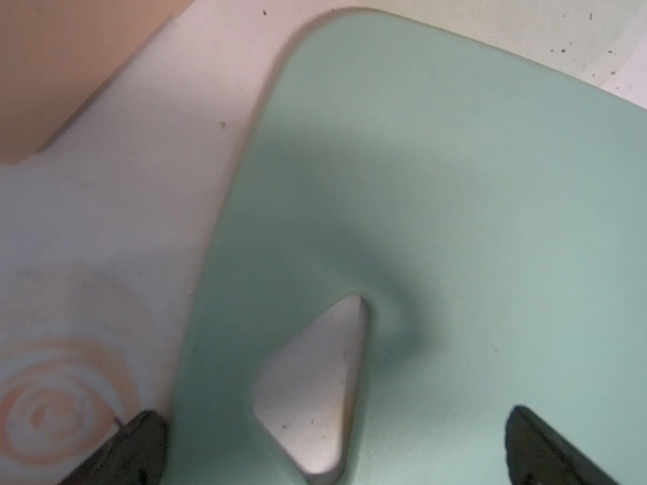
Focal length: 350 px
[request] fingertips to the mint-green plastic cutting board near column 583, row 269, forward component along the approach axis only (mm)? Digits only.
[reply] 52
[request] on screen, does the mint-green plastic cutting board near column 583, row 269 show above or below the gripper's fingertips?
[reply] above
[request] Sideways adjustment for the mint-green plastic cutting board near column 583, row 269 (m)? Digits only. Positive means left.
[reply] -0.10
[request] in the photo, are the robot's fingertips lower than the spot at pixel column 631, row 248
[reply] yes
